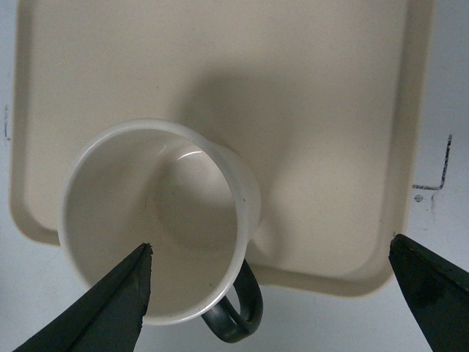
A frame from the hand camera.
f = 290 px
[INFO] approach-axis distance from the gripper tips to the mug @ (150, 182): 0.107 metres
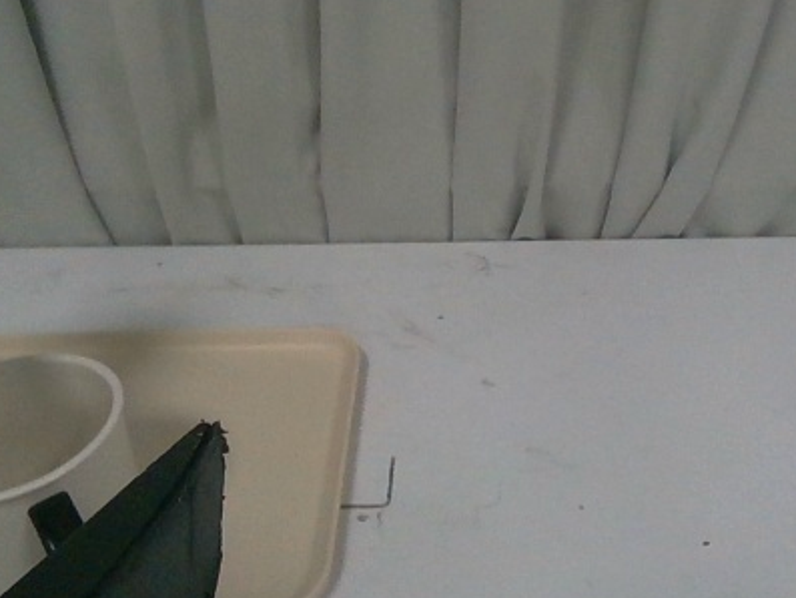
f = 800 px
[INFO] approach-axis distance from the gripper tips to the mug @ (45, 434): 0.230 metres
